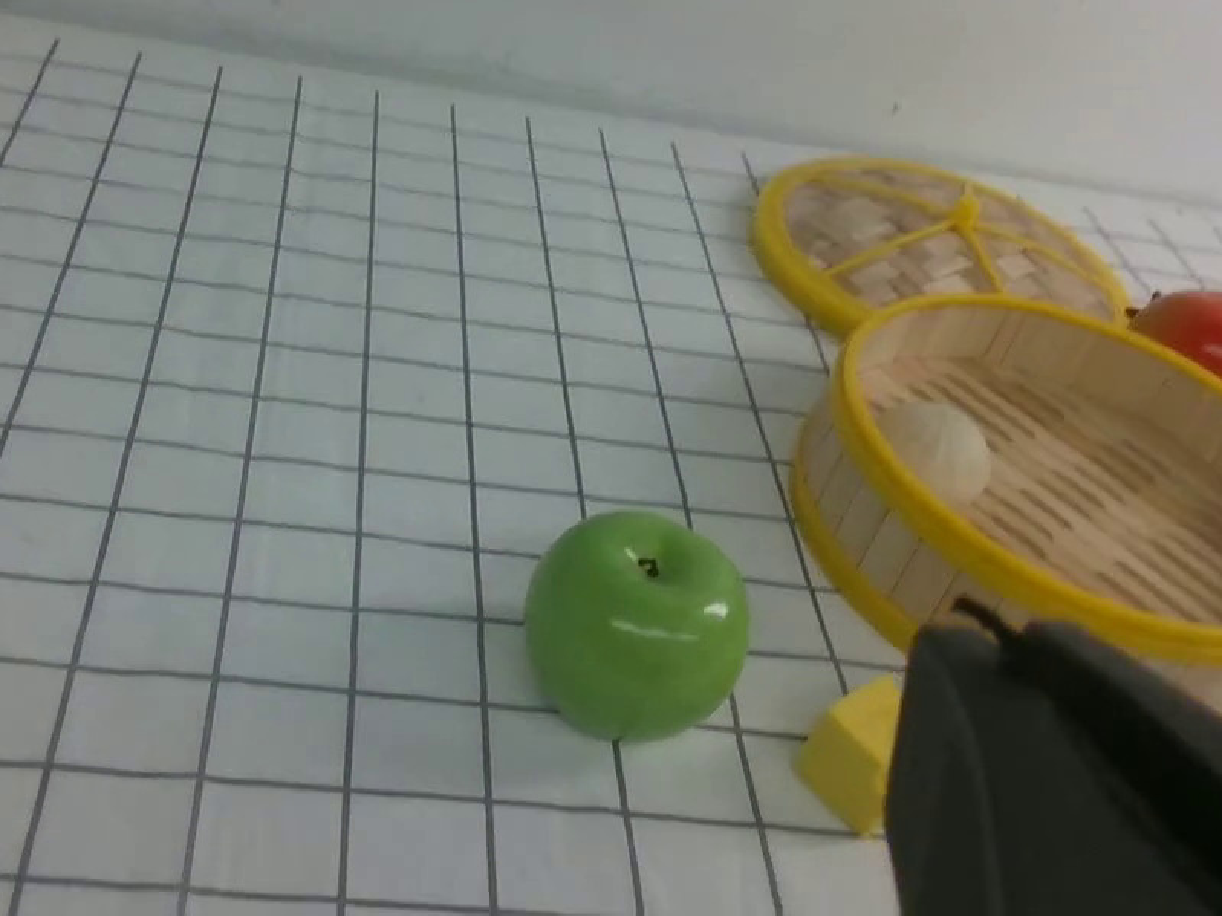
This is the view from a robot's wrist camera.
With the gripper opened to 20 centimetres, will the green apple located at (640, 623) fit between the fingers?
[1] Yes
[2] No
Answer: [1]
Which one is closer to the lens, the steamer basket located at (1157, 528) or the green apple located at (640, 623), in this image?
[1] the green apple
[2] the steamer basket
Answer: [1]
